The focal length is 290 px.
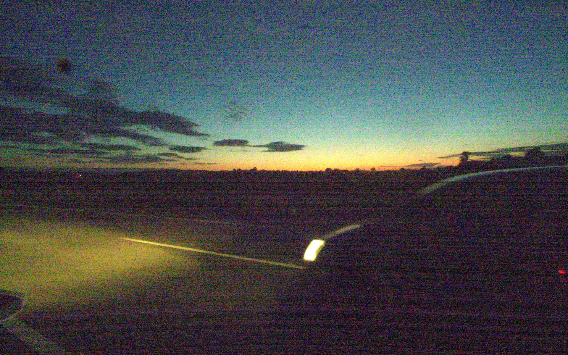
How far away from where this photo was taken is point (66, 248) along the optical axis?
6.98 metres

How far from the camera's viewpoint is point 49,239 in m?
8.08

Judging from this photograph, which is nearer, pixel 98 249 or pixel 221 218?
pixel 98 249

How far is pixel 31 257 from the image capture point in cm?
605

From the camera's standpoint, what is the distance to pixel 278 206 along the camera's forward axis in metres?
15.6

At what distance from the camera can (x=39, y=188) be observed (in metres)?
33.3

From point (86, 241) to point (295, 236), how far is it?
18.4 ft

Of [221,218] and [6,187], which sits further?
[6,187]

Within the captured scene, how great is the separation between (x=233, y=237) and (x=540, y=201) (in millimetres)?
6974

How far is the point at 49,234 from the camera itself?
886 cm

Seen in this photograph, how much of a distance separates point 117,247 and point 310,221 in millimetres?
6842

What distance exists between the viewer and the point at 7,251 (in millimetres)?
6630

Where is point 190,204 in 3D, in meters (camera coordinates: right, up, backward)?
(-6.04, -1.35, -18.77)

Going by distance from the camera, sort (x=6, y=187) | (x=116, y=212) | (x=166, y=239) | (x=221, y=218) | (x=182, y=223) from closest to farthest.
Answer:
(x=166, y=239)
(x=182, y=223)
(x=221, y=218)
(x=116, y=212)
(x=6, y=187)

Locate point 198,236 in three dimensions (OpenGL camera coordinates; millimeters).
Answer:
(-2467, -1480, -8293)

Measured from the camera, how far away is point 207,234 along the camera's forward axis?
28.7 ft

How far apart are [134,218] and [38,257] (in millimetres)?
6919

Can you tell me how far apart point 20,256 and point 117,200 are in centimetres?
1910

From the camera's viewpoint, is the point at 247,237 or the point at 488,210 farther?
the point at 247,237

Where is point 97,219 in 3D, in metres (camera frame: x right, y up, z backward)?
(-8.04, -1.52, -12.48)

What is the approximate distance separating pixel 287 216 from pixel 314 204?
8.59ft

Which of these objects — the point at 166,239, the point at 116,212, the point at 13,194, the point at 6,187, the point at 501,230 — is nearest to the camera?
the point at 501,230

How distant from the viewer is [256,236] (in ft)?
27.1
